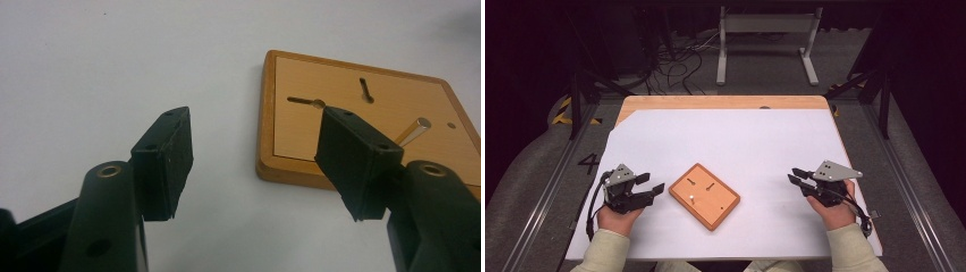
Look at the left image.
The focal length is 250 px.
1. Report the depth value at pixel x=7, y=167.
15.9 centimeters.
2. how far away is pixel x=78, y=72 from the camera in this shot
21.5 centimeters.
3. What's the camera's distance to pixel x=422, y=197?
6.2 centimeters.
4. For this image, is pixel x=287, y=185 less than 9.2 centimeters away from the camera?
No.
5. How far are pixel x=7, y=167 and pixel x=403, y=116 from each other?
29.0 centimeters.
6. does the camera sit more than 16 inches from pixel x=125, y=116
No.
